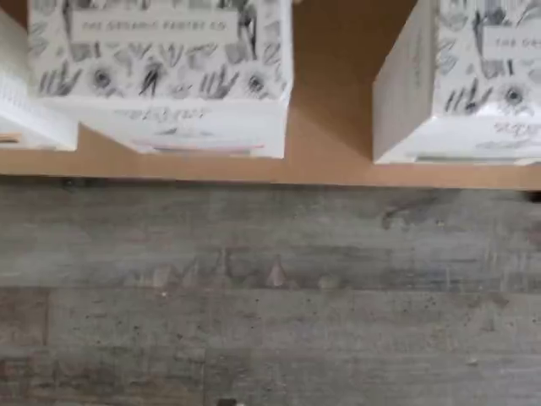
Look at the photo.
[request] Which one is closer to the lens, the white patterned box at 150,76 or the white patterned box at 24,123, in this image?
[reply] the white patterned box at 150,76
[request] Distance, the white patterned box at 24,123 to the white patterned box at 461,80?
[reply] 26.9 cm
